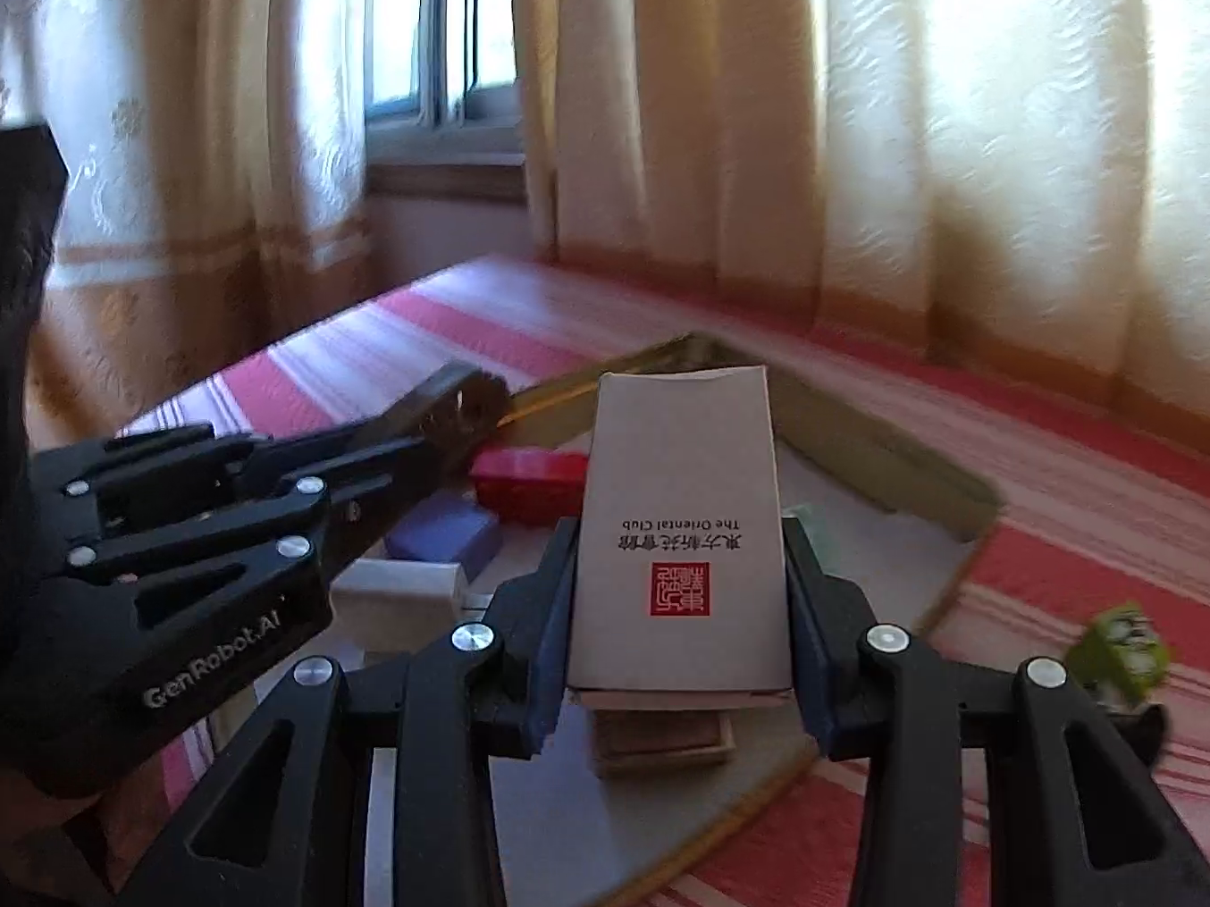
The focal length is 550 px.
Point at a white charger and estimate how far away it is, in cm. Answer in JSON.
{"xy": [401, 594], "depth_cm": 15.7}
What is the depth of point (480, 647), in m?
0.075
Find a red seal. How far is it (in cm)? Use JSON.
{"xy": [681, 589], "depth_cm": 9.8}
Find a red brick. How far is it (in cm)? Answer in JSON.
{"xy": [526, 482], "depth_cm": 22.4}
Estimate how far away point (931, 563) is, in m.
0.218
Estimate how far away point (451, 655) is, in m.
0.072
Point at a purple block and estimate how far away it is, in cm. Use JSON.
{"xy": [446, 536], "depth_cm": 20.4}
